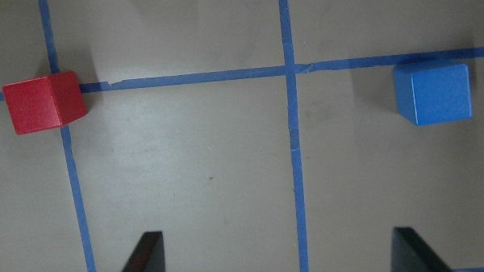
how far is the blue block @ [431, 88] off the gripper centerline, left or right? 14.8 centimeters right
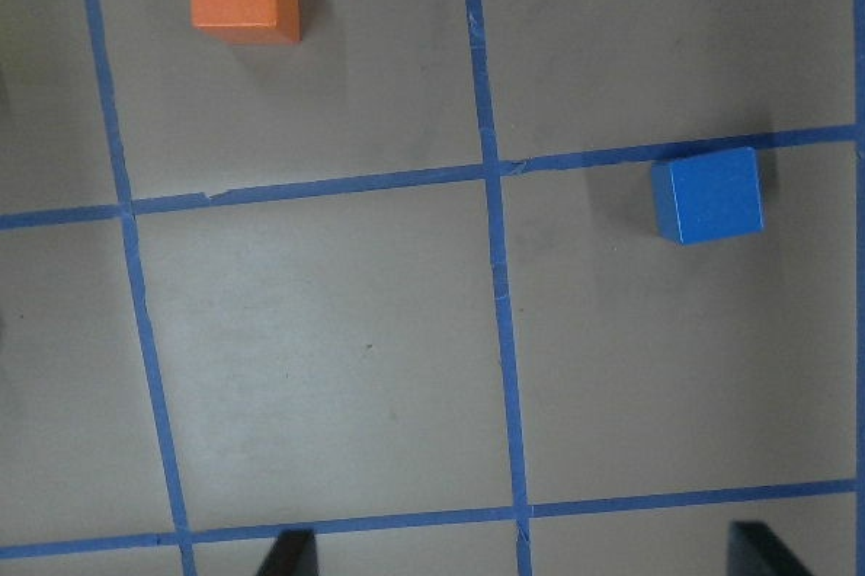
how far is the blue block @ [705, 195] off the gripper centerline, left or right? 12.4 centimeters right
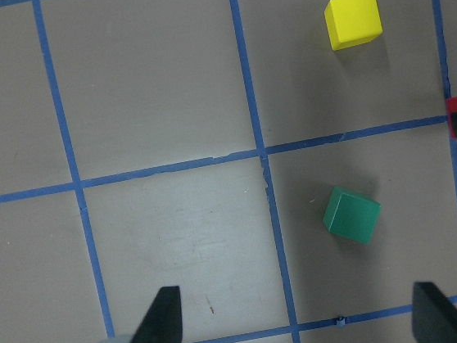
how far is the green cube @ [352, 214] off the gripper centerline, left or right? 8.9 centimeters right
